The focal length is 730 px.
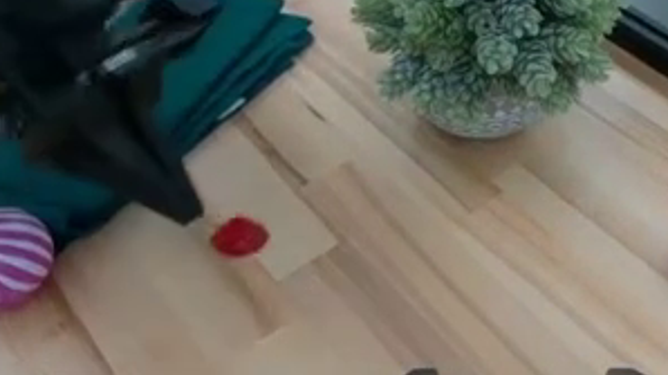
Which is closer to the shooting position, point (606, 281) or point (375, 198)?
point (606, 281)

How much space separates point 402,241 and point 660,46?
0.233 meters

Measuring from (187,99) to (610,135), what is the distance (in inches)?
10.71

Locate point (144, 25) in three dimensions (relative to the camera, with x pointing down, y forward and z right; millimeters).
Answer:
(-79, 396, -92)

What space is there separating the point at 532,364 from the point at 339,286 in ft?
0.372

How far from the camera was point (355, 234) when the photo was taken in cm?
42.4

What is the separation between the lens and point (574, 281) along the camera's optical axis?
37.9 cm

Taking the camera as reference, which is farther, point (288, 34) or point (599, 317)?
point (288, 34)

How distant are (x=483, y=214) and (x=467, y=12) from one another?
0.115 m

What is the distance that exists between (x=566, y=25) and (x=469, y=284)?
0.144 meters

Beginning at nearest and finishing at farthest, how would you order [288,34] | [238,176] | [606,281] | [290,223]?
[606,281] < [290,223] < [238,176] < [288,34]

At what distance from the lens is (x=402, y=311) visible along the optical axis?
383 millimetres

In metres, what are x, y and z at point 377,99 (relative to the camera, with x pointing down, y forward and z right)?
(-0.058, 0.501, 0.031)

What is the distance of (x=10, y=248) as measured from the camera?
0.407 metres

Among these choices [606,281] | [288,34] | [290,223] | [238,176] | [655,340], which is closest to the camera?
[655,340]

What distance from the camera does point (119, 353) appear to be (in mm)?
393

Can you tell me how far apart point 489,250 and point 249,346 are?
0.457 feet

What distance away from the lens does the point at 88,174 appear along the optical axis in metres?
0.377

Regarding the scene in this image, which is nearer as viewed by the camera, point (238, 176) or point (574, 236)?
point (574, 236)

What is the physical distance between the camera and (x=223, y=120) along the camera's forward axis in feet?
1.652

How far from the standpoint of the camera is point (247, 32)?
539 millimetres

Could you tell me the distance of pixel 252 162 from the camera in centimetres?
47.6

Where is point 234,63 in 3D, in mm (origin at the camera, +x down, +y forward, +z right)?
(-82, 525, -64)
